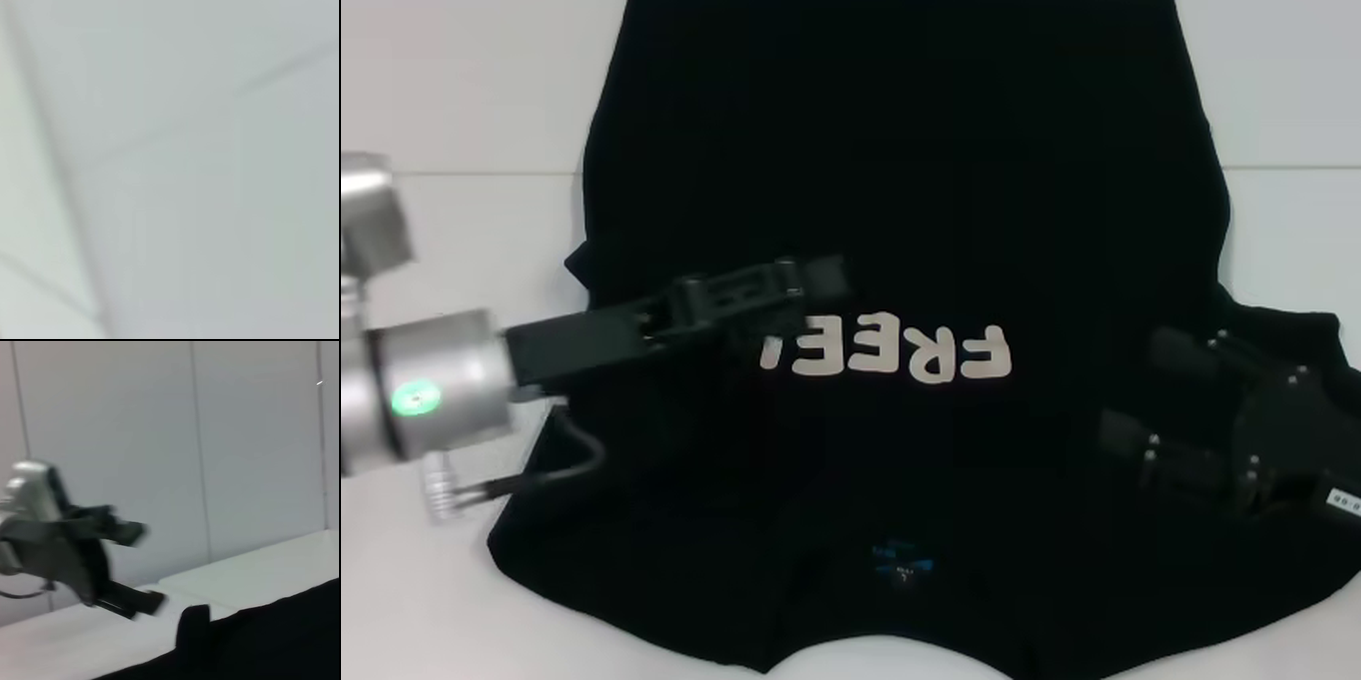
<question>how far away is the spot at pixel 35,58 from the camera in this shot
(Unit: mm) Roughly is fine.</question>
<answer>1031</answer>
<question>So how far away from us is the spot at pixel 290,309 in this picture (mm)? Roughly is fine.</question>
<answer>858</answer>
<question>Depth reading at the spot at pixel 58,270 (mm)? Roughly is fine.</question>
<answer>817</answer>
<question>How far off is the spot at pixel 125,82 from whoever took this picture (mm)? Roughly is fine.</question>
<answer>989</answer>
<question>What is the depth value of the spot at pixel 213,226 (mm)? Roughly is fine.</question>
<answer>907</answer>
